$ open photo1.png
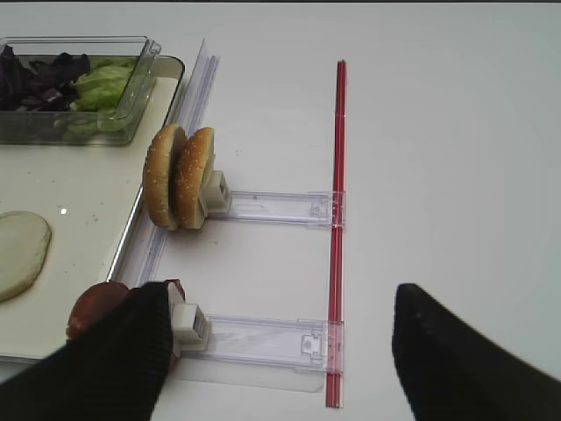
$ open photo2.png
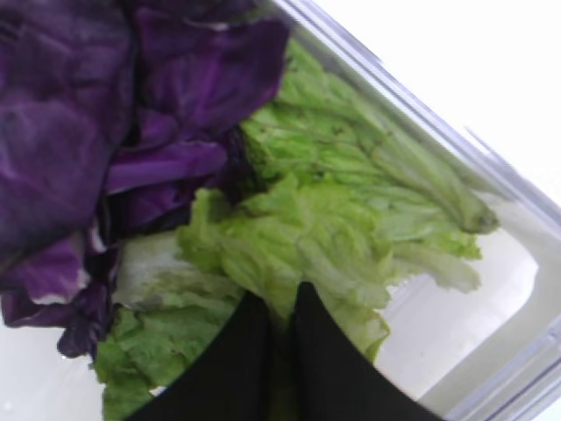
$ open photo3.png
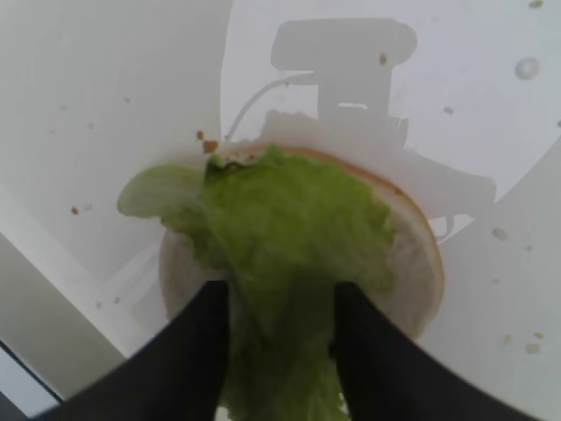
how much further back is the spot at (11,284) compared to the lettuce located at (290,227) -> My estimate is 47 millimeters.
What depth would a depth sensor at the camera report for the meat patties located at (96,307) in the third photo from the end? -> Maybe 290 millimeters.
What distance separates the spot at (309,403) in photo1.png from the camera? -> Around 307 millimeters.
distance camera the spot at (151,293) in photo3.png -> 160 millimeters from the camera.
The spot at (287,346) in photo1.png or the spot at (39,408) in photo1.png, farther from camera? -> The spot at (287,346) in photo1.png is deeper.
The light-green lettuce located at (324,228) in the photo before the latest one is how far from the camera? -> Close to 103 millimeters.
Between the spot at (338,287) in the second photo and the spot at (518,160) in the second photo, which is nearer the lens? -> Pretty sure it's the spot at (338,287) in the second photo.
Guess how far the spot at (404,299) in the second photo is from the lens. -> Around 145 millimeters.
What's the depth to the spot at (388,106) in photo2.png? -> Maybe 100 millimeters.
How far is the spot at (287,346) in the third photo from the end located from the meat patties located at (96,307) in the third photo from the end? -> Approximately 141 millimeters.
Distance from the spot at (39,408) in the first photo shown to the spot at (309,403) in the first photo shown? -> That's roughly 275 millimeters.
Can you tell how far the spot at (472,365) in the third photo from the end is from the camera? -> Somewhere near 78 millimeters.
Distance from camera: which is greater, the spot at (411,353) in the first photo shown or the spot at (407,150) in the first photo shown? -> I'd go with the spot at (407,150) in the first photo shown.
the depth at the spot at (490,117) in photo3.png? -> About 123 millimeters from the camera.
